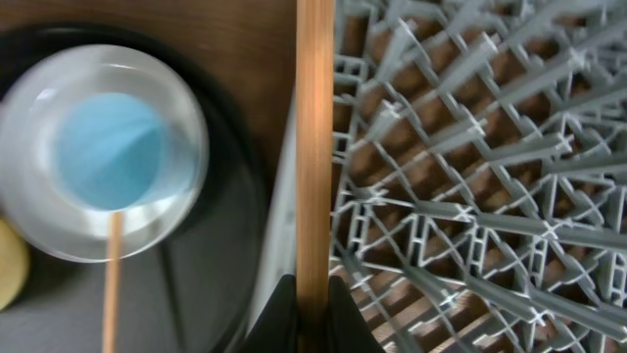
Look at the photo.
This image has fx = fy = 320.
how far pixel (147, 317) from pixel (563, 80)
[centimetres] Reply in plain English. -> They're about 42.1 centimeters apart.
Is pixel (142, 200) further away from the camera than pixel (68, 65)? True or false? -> False
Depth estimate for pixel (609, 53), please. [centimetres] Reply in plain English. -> I'd estimate 27.7 centimeters.
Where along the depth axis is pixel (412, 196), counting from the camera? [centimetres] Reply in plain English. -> 27.1 centimeters, roughly.
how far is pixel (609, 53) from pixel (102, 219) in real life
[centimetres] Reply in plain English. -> Around 47.3 centimeters.
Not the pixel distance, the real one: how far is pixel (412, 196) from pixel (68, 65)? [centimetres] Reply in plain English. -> 32.6 centimeters
